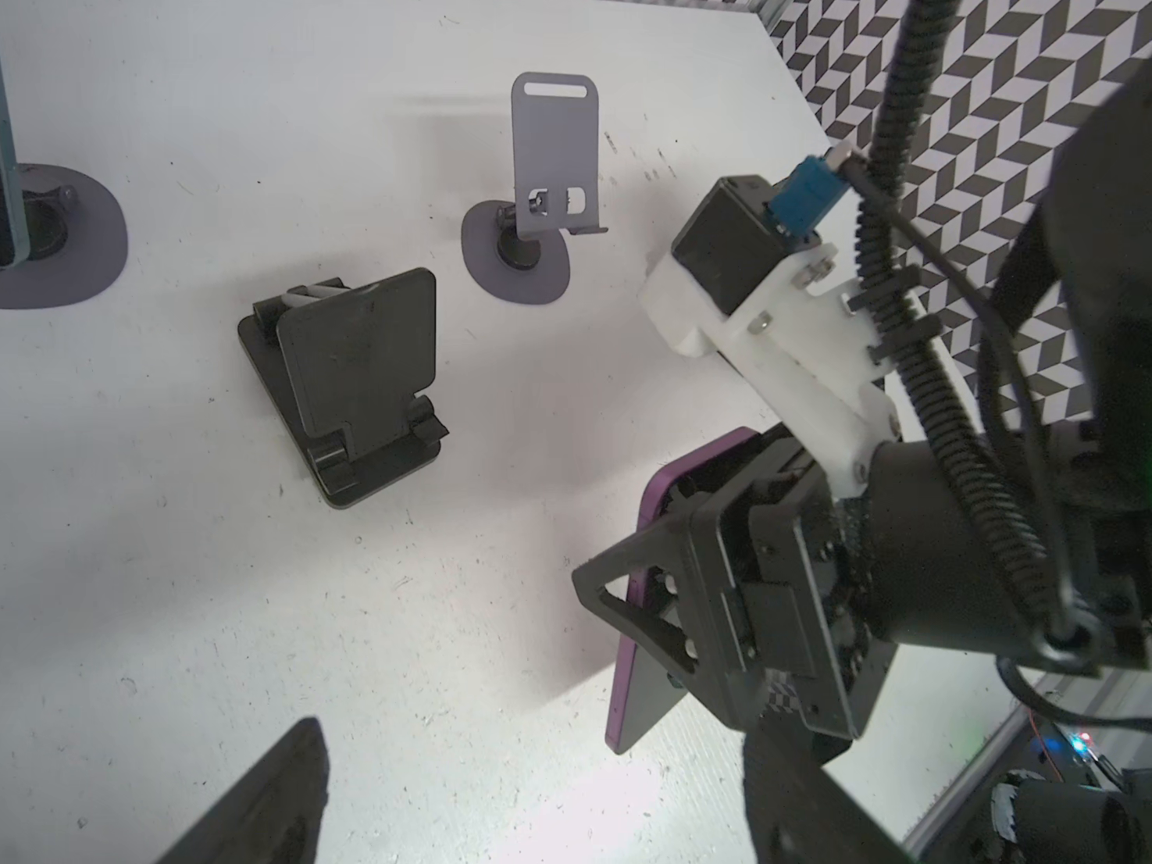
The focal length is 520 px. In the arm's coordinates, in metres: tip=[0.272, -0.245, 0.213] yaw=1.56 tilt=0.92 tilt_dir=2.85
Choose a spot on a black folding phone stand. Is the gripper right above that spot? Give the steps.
Black folding phone stand: at (358, 388)
Spot straight below the gripper: (389, 709)
Error right in the picture ~ -0.034 m
Error up in the picture ~ 0.130 m
Picture right, in the arm's axes = (cos(yaw), sin(yaw)) = (cos(1.56), sin(1.56)) = (0.011, 1.000)
Picture up, in the arm's axes = (-sin(yaw), cos(yaw)) = (-1.000, 0.011)
Move = error right * picture right + error up * picture up = -0.034 * (0.011, 1.000) + 0.130 * (-1.000, 0.011) = (-0.130, -0.033) m
Target = tip + move = (0.272, -0.245) + (-0.130, -0.033) = (0.142, -0.278) m
Distance to move = sqrt((-0.130)**2 + (-0.033)**2) = 0.134 m
Lined up (within 0.02 m)? 0.134 >= 0.02, so no
